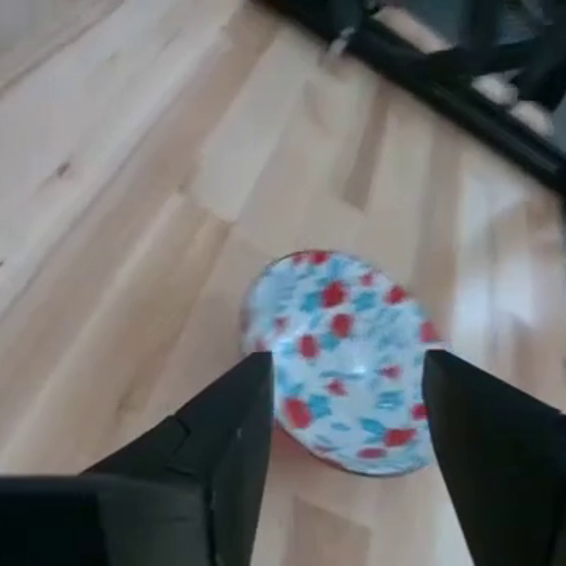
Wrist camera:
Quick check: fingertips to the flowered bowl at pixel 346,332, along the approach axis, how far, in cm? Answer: 18.0 centimetres ahead.
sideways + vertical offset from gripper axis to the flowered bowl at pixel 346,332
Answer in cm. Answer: It's 1.3 centimetres to the right and 7.3 centimetres down.
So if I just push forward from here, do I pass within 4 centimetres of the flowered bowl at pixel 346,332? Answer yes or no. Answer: no
